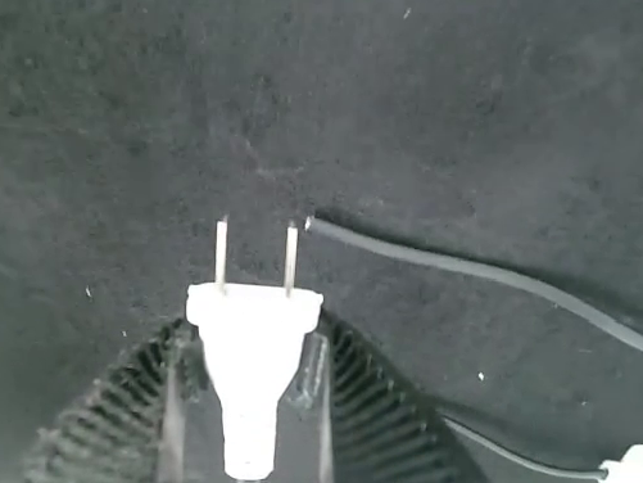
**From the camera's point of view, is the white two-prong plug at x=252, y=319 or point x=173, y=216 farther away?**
Point x=173, y=216

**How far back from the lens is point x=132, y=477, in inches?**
About 3.3 inches

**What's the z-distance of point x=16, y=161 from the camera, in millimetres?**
About 170 millimetres

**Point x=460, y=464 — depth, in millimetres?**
About 88 millimetres

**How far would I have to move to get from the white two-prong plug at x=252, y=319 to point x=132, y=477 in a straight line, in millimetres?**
About 40 millimetres

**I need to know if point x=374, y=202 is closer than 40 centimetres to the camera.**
Yes

